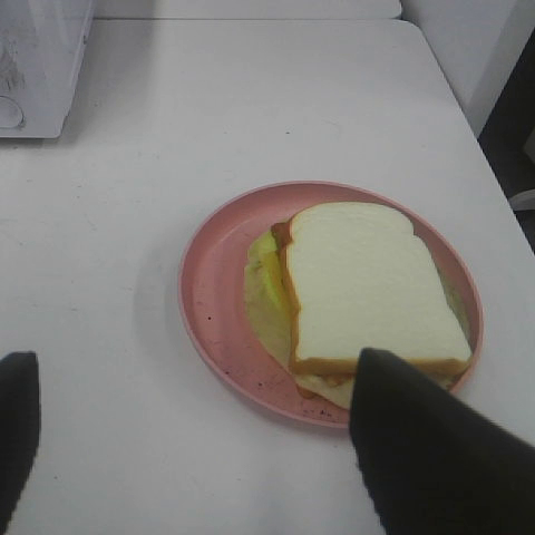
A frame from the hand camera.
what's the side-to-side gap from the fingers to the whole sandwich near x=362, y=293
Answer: That's 11.1 cm to the right.
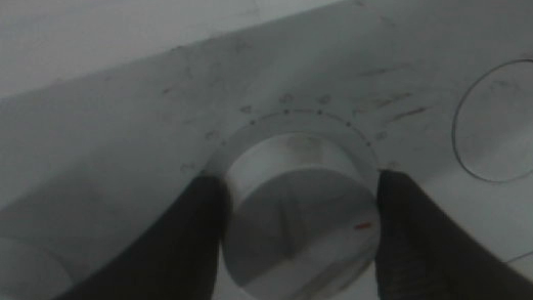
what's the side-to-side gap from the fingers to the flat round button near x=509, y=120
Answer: That's 6.0 cm to the right.
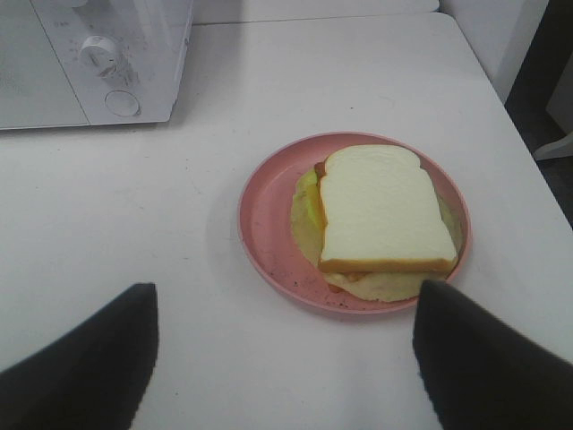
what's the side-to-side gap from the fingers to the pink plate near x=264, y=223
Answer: That's 1.5 cm to the left.
